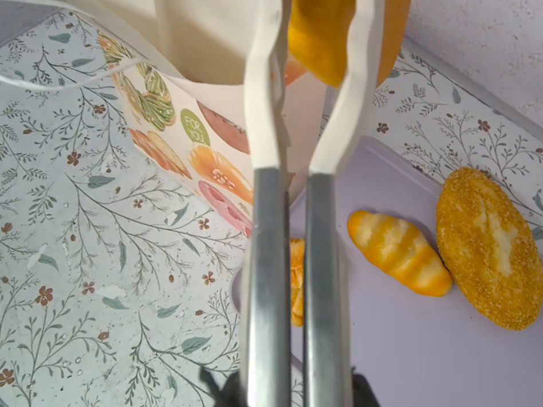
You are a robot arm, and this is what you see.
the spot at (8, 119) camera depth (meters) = 0.545
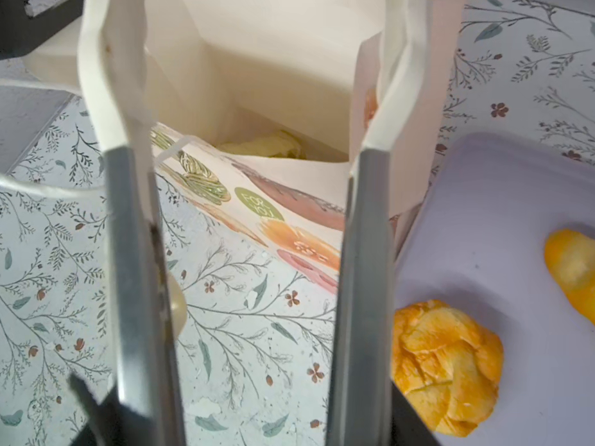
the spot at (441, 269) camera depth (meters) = 0.405
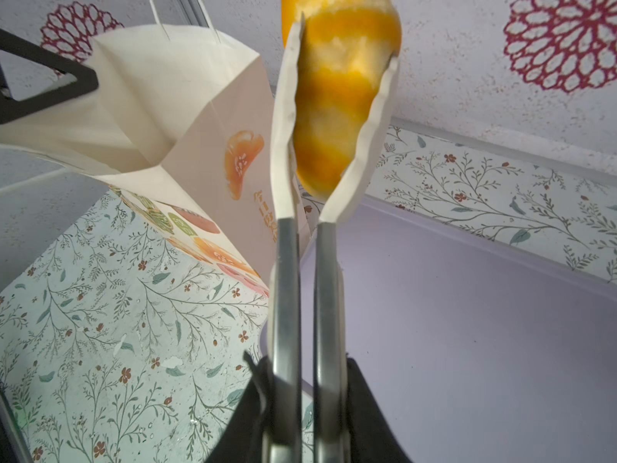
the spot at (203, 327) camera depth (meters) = 0.384
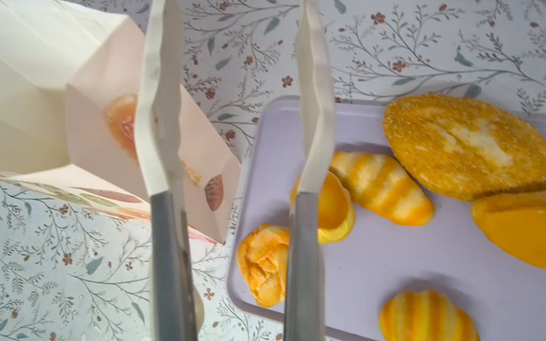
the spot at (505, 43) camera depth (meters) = 0.436
